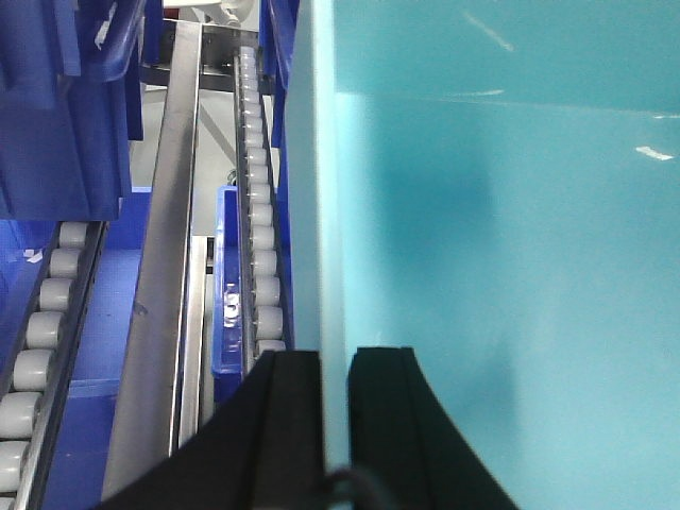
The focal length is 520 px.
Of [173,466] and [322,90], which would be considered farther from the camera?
[322,90]

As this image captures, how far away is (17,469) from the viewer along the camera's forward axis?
13.32 inches

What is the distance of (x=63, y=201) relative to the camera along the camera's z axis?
0.475m

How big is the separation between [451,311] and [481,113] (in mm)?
89

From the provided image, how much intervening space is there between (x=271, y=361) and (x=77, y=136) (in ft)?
1.259

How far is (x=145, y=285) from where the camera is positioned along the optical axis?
42.5cm

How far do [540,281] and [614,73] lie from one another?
0.320 ft

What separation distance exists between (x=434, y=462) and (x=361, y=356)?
30mm

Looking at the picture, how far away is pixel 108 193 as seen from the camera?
48.2 cm

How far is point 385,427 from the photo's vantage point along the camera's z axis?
8.4cm

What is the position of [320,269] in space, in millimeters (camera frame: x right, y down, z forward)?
(-2, 9, 121)

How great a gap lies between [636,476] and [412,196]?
0.136 meters

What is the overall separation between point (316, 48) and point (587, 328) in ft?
0.516

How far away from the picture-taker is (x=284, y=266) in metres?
0.514

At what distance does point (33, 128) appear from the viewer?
40.2 centimetres

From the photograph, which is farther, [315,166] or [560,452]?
[560,452]

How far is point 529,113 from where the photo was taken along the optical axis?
235mm

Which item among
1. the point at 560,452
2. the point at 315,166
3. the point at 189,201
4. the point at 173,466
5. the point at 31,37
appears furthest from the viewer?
the point at 189,201

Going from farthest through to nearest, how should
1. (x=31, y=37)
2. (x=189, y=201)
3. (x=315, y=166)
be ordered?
1. (x=189, y=201)
2. (x=31, y=37)
3. (x=315, y=166)

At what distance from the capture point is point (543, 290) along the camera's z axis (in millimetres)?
215

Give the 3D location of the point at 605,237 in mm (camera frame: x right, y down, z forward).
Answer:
(116, 2, 221)

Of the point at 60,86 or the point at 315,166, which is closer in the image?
the point at 315,166

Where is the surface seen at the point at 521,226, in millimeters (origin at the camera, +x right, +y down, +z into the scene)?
(80, -2, 218)
